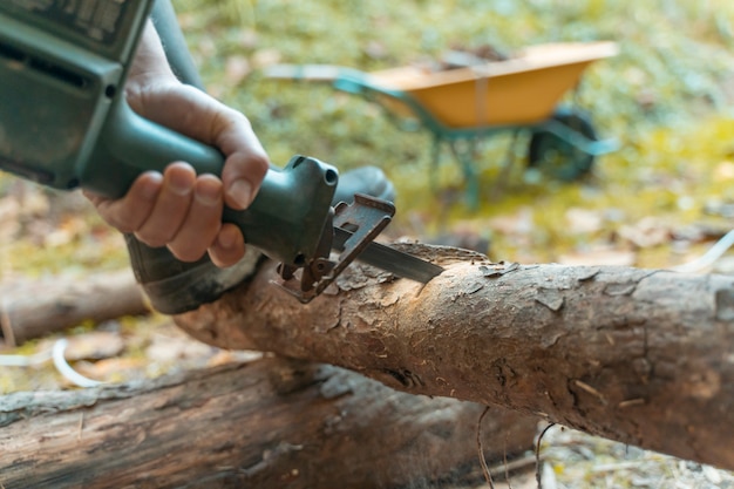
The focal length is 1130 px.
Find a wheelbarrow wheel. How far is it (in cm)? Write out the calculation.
Location: (562, 148)
Opposite edges: (543, 172), (586, 117)
Size in pixels = sqrt((586 - 543)**2 + (172 - 117)**2) = 70 px
Actual size ~ 29.0 cm
Depth = focal length * actual size / size in pixels = 1130 * 29.0 / 70 = 468.1 cm
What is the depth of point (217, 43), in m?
5.313
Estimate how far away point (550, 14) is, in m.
5.999
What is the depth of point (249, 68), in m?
5.213
